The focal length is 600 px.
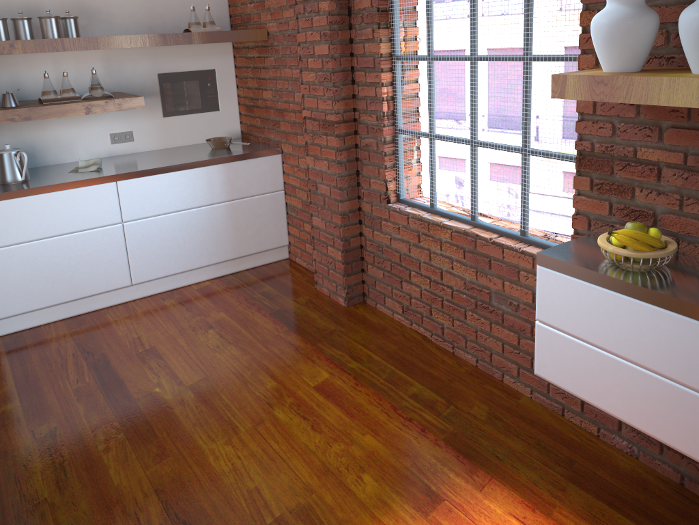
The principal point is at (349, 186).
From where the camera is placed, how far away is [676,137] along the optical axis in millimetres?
1954

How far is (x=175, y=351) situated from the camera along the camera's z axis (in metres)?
3.32

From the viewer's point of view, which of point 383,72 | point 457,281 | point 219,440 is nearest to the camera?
point 219,440

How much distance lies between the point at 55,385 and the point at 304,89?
211 centimetres

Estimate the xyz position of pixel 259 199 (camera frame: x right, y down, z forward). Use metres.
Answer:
(-0.65, 0.10, 4.38)

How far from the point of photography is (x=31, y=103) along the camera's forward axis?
12.5 ft

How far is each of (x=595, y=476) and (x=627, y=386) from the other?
571 millimetres

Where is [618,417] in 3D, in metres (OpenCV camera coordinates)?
(0.86, 0.74, 1.93)

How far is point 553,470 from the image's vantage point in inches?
89.4

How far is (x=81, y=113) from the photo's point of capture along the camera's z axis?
3.67 metres

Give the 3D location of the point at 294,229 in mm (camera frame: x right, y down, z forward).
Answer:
(-408, 315, 4462)

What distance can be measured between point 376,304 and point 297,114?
54.3 inches

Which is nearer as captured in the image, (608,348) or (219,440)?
(608,348)

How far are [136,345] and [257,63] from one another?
2.18 m

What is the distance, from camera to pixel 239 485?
7.50 feet

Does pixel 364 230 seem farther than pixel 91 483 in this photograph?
Yes

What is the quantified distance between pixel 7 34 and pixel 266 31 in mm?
1609

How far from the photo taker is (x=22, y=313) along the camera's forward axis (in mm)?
3633

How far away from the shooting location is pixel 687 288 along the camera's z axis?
1.75 metres

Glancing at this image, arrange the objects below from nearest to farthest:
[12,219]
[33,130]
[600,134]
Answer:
[600,134], [12,219], [33,130]

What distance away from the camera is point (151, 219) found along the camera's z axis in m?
3.96

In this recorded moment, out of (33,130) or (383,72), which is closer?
(383,72)

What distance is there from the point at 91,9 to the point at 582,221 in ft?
11.7
